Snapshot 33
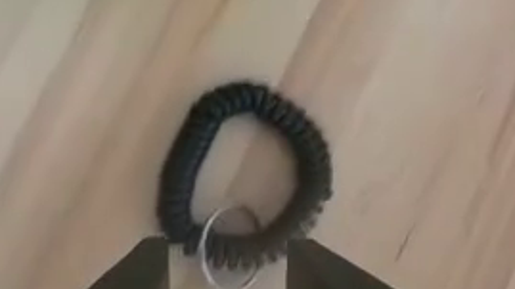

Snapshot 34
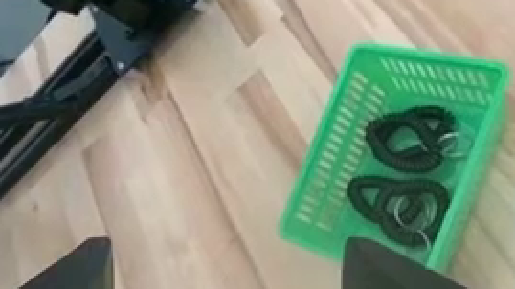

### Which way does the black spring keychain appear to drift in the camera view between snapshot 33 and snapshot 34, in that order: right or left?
Right.

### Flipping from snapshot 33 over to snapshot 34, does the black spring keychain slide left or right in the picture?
Right.

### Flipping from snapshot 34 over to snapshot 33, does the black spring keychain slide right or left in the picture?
Left.

